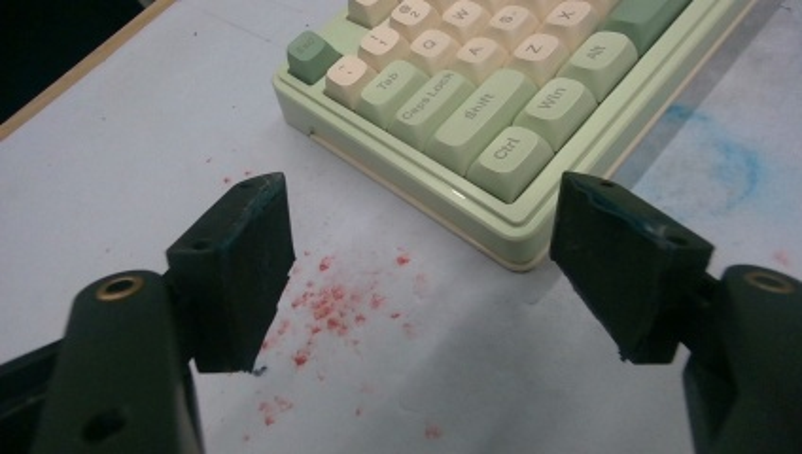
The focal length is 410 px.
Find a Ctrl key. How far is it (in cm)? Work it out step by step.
Position in the image: (509, 154)
Opposite edges: (486, 190), (536, 133)
Size in the image = √((536 − 486)² + (190 − 133)²) = 76 px
Real size ≈ 2.3 cm
Distance from the camera = focal length × real size ÷ size in the image = 410 × 2.3 ÷ 76 = 12.4 cm
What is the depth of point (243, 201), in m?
0.092
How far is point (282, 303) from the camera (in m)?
0.158
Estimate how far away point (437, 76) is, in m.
0.150
